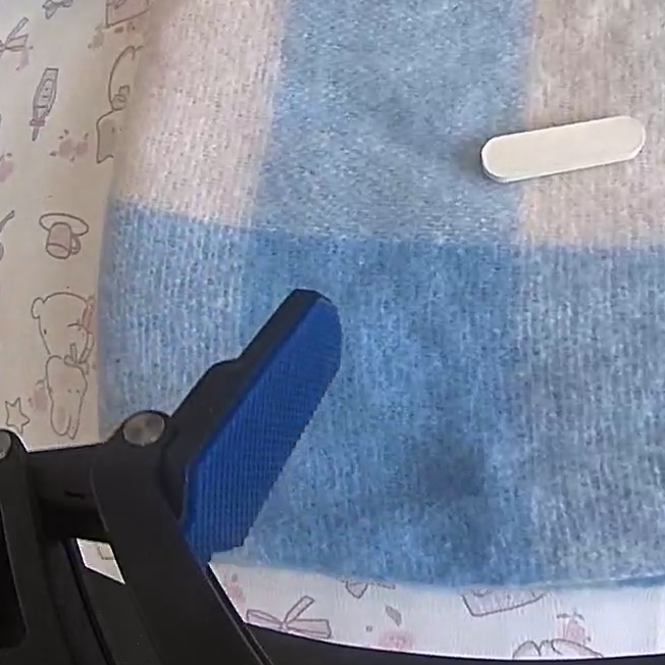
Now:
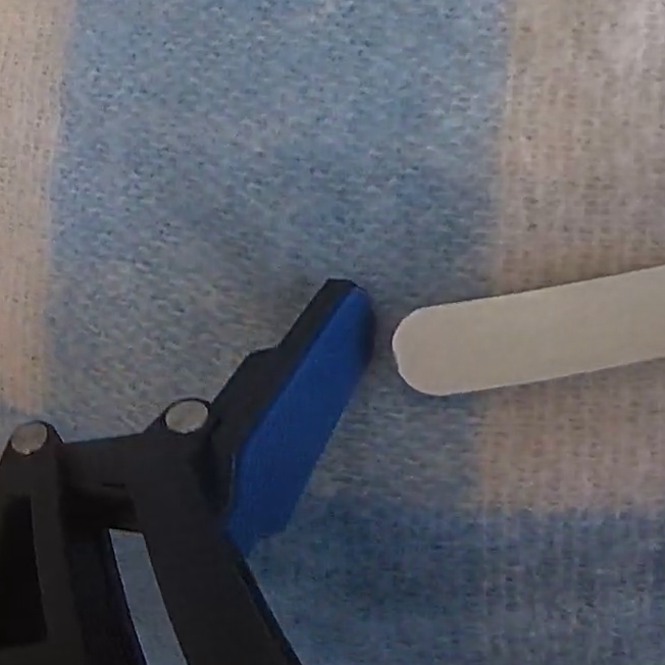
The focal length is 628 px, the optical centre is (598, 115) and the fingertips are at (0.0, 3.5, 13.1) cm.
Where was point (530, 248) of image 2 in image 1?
[545, 114]
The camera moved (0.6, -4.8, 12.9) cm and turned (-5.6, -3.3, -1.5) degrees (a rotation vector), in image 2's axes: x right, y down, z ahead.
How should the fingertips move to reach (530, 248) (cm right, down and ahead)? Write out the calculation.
Same point in image 1: (545, 114)
Lens distortion: small
With the camera's turn undone = (545, 114) rotated by (5.6, 3.3, 1.5) degrees = (582, 52)
Parallax in y = 52 - 248 = -196 px
Pixels from centre = 52 - 115 = -63 px
Depth = (focal length · move down - pixels from centre · move ahead) / parallax = (628 · (-4.8) - (-63) · 12.9) / (-196) = (-3014.4 - (-812.7)) / (-196) = -2201.7 / (-196) = 11.2 cm
Right of the camera = (x - centre x) · depth / focal length = (530 - 598) · 11.2 / 628 = -1.2 cm
Down from the camera = (y - centre y) · depth / focal length = (248 - 115) · 11.2 / 628 = 2.4 cm
Offset = (right, down, depth) - fingertips = (-1.2, 2.4, 11.2) - (0.0, 3.5, 13.1) = (-1.2, -1.1, -1.9) cm
Is that point where the fingertips would close? maybe
